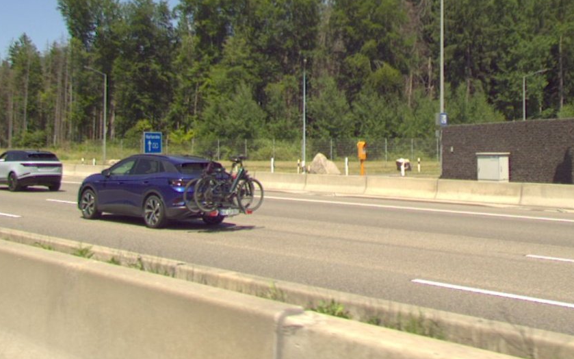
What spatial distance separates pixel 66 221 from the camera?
17.5m

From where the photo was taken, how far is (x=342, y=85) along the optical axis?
7703 centimetres

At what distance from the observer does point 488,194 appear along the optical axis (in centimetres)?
2449

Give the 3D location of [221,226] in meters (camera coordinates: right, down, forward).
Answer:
(-1.26, 0.88, 13.61)

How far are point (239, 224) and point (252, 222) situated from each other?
0.31 m

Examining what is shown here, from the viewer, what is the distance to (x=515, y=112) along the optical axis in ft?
239

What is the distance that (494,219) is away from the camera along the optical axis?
65.1 feet

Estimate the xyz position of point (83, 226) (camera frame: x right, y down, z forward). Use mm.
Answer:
(-4680, 1033, 16325)

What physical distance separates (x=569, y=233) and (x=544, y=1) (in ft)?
226

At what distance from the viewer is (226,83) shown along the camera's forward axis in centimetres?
7438

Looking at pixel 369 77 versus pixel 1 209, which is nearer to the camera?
pixel 1 209

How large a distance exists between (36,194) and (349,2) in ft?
179

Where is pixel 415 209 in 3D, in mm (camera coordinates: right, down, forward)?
(4473, 1002, 23407)

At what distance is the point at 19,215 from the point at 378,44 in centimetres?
5985

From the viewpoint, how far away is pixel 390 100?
246 ft

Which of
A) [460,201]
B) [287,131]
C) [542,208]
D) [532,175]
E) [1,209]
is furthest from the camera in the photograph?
[287,131]

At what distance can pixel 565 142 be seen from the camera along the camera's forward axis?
26514mm

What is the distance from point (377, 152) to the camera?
69.8m

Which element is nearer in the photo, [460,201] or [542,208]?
[542,208]

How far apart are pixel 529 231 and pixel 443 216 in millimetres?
4164

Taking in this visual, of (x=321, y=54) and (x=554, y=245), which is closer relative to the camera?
(x=554, y=245)

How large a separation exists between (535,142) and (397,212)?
9033 mm

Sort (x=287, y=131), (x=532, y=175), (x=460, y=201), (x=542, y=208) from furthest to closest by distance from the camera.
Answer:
(x=287, y=131)
(x=532, y=175)
(x=460, y=201)
(x=542, y=208)
